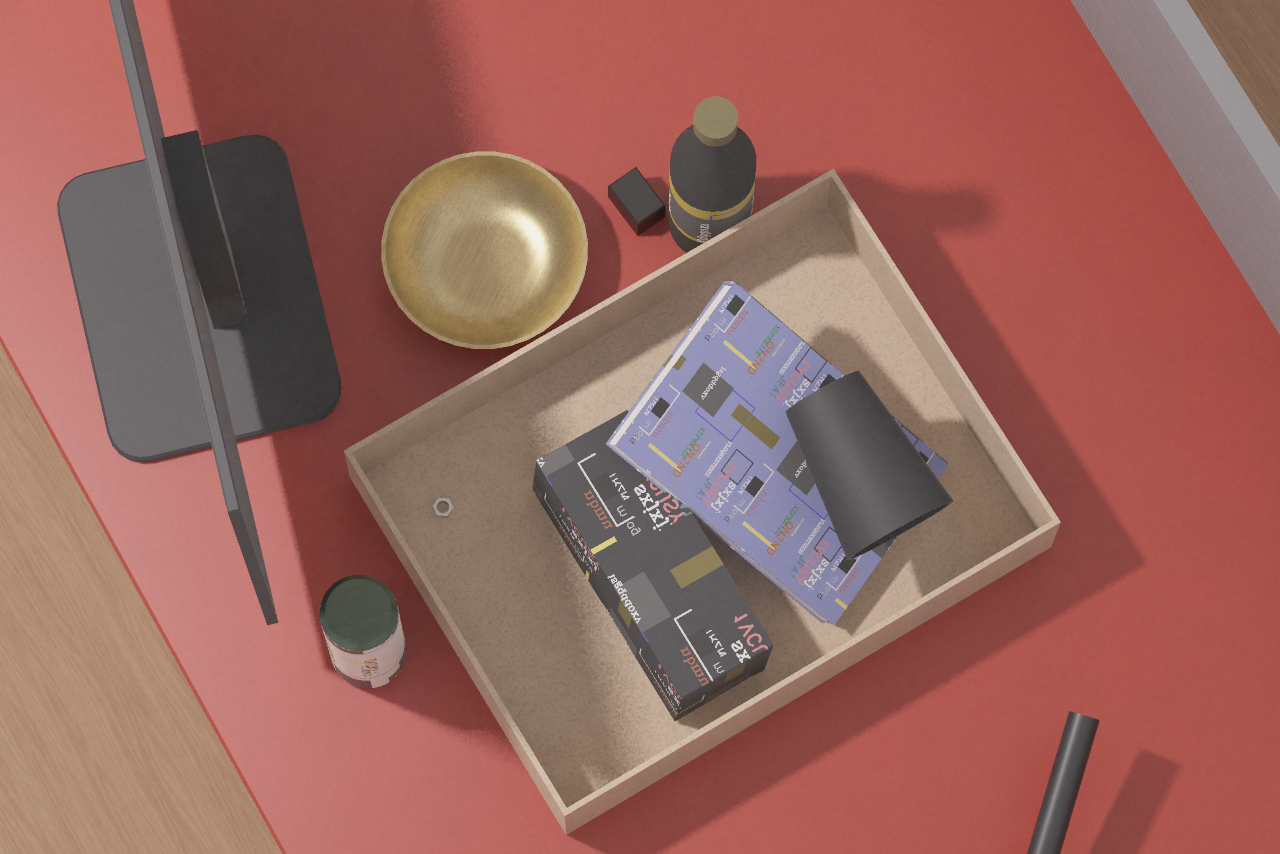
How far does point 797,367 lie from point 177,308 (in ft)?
1.481

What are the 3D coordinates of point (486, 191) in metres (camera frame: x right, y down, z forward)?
(-0.111, -0.170, 3.321)

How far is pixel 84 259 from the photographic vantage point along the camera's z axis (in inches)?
130.28

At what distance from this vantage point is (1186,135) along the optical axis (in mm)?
3271

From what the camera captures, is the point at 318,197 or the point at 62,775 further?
the point at 62,775

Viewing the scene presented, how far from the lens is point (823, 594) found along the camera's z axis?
322.6cm

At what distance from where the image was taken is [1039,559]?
3265 mm

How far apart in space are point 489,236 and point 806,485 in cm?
30.4

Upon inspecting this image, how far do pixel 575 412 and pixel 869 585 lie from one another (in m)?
0.243

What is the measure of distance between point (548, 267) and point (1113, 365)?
1.348 feet

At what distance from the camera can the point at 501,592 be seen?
3.254m

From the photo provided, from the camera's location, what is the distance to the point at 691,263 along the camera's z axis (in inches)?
128.32

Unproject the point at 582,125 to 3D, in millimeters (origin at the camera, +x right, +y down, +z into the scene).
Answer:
(-42, -219, 3347)

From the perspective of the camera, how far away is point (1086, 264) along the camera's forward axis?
332.1 cm

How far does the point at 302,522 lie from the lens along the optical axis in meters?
3.270

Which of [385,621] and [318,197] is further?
[318,197]

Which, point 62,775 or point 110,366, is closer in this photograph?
point 110,366
